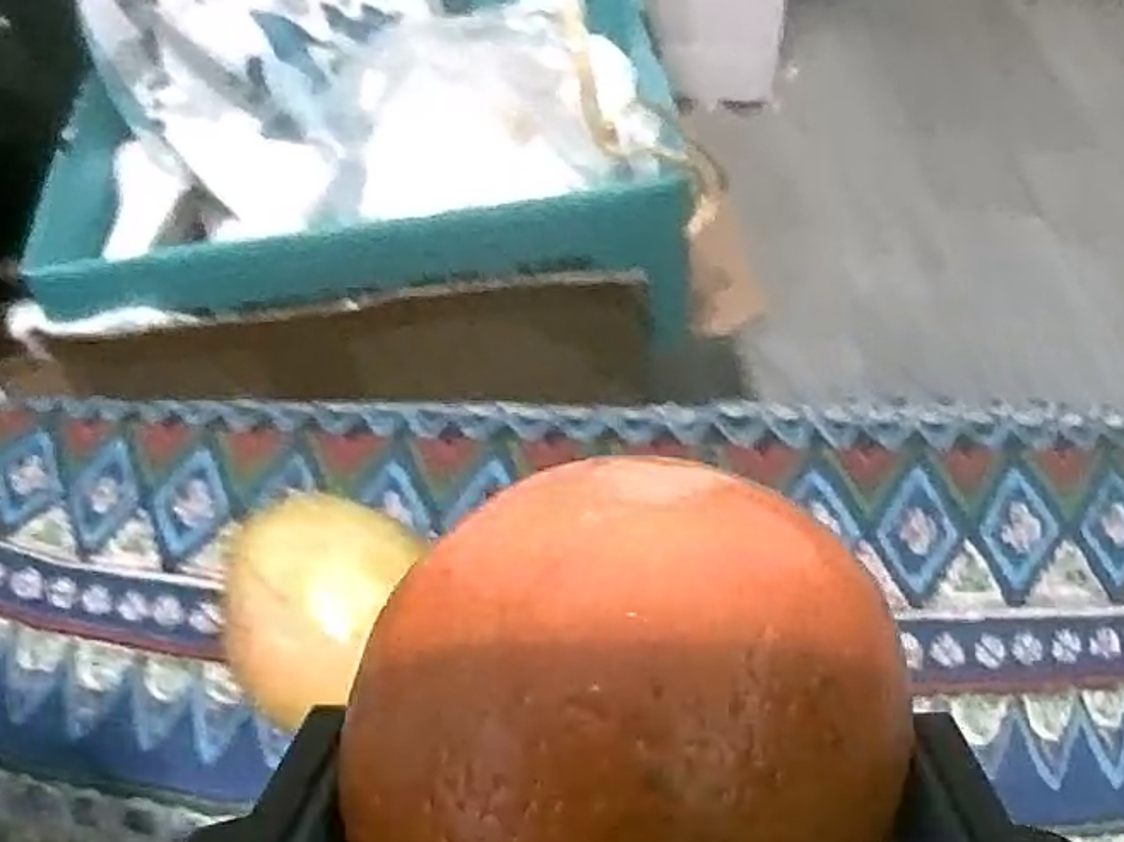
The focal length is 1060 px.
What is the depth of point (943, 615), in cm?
33.5
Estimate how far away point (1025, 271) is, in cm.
100.8
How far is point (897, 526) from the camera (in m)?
0.346
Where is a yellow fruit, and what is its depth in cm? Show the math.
Location: (317, 569)
Edges: (248, 698), (349, 501)
Span in pixels = sqrt((349 - 248)^2 + (698 - 501)^2) = 221 px
Physical span: about 6.3 cm
Depth = focal length * physical span / span in pixels = 1060 * 6.3 / 221 = 30.2 cm
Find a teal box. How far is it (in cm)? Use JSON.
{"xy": [611, 228], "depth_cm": 51.2}
